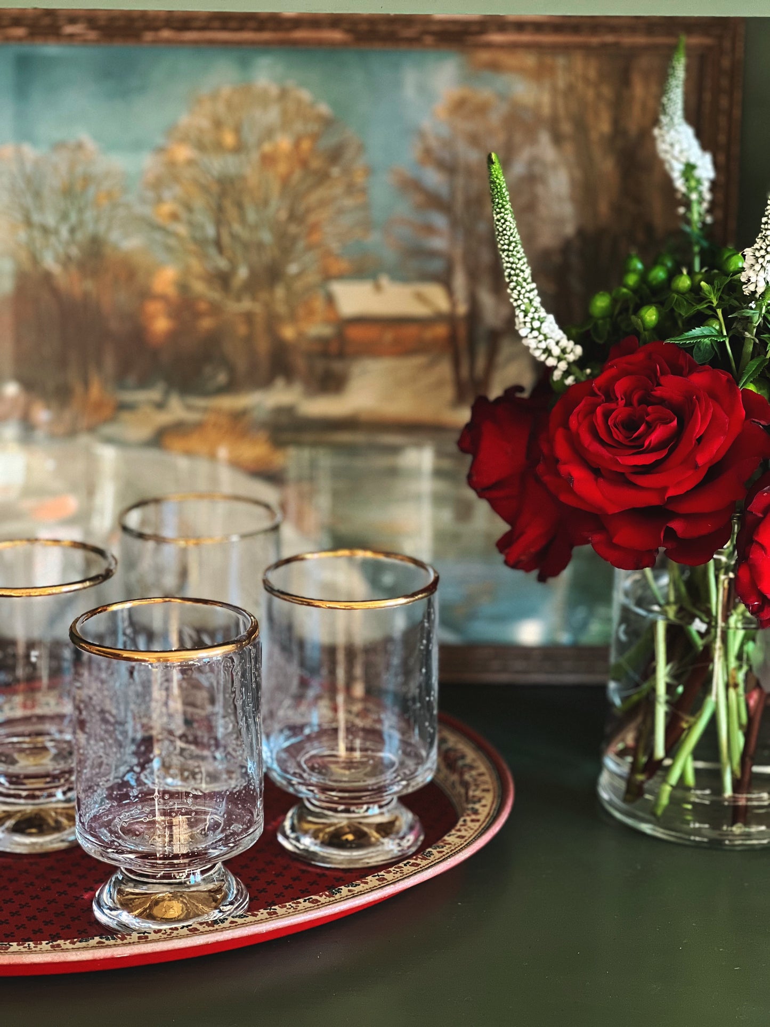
### Quick check: width of the glass tumbler located at <168, 756>, in cm?
It's about 7.2cm across.

### How long is the gold rim on glass located at <164, 653>, measured along its longest visible side, in cm?
7.0cm, roughly.

### Please give distance of the white flower spike located at <525, 286> from the gold rim on glass located at <164, 653>. Answer in cm.
20.2cm

### Measure the glass tumbler located at <168, 756> to the red rose located at <519, 483>, straight line. Answer in cm.
Somewhere around 18.8cm.

### real length of the glass tumbler located at <168, 756>, in cm?
I'd say 12.7cm.

